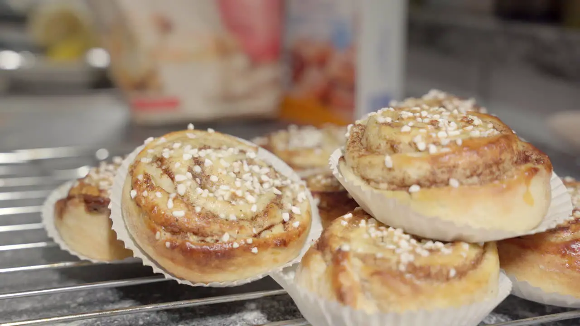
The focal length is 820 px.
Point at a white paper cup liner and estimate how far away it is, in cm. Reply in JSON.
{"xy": [442, 226], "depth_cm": 31.0}
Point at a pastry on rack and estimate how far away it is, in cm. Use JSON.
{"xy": [450, 165], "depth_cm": 31.1}
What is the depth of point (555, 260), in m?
0.327
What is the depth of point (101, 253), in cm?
36.5
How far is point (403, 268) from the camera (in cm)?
29.9
